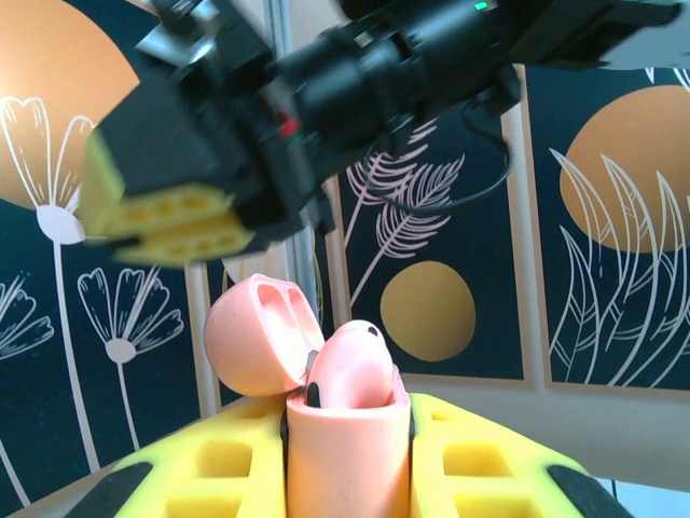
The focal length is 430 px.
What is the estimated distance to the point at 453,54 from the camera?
0.601 feet

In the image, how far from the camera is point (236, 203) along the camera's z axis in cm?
17.1

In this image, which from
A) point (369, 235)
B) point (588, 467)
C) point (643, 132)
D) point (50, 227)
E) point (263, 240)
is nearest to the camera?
point (263, 240)

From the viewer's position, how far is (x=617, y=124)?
1.980ft

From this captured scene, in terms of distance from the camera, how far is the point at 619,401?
62.4 cm

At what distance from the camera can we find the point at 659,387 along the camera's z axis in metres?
0.60

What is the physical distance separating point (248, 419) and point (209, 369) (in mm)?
647

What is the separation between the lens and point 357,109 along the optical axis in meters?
0.18

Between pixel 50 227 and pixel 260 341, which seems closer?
pixel 260 341

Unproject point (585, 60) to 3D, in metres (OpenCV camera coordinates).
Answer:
(0.130, -0.107, 0.225)

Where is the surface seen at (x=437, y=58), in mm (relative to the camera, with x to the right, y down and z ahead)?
(40, -87, 182)

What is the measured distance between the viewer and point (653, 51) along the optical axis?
214 millimetres

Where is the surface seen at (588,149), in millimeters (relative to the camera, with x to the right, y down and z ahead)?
(362, -165, 623)

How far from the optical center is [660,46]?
21.1cm

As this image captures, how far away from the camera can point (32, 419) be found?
45.5cm

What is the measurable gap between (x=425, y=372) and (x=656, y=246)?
408mm

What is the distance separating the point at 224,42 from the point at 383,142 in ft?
0.25

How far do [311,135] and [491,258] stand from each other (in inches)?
23.39

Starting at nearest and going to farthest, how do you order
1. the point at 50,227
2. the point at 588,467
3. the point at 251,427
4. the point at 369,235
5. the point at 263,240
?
the point at 251,427, the point at 263,240, the point at 50,227, the point at 588,467, the point at 369,235

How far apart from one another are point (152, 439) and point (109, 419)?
0.07m

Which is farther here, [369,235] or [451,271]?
[369,235]

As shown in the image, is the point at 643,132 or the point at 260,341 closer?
the point at 260,341

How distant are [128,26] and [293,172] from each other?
1.919ft
